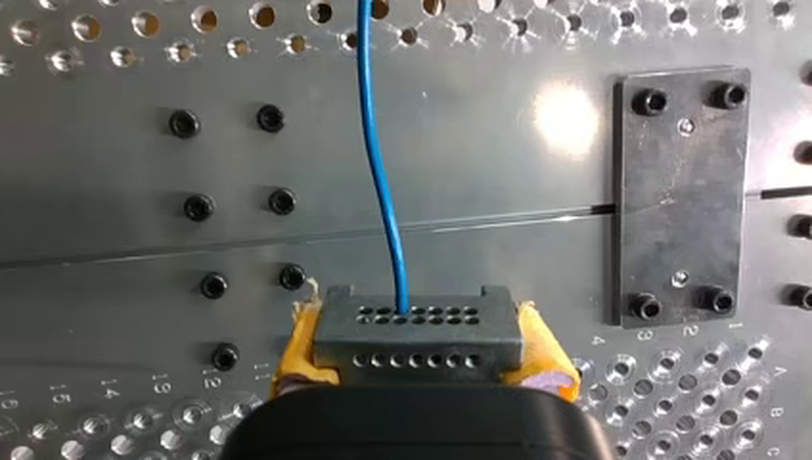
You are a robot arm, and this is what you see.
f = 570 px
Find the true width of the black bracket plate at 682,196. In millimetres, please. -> 51 millimetres.
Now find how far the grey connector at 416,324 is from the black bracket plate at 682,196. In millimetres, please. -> 158 millimetres.
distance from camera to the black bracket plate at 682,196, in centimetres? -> 22.6 centimetres.
